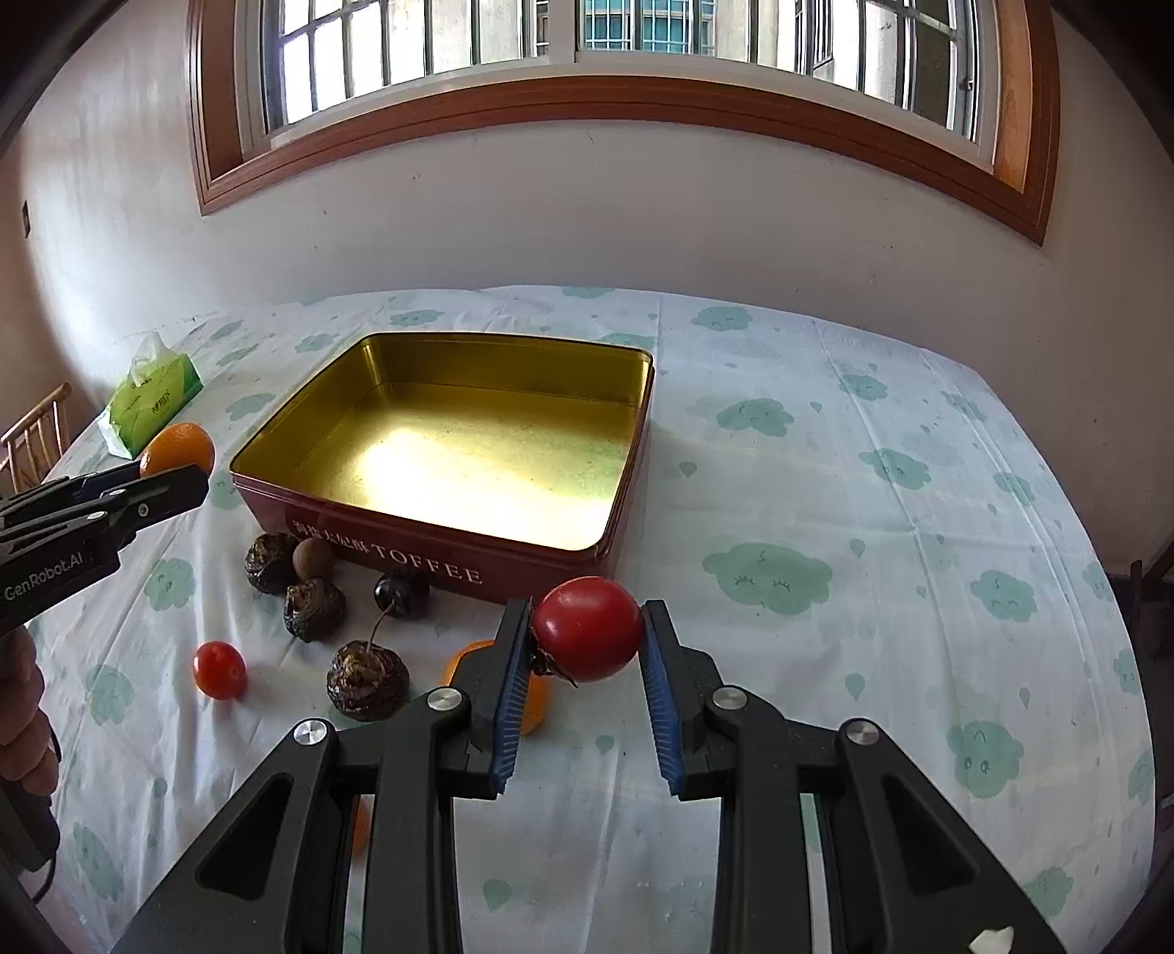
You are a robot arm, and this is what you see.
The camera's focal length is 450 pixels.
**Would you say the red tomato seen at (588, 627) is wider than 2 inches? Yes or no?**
No

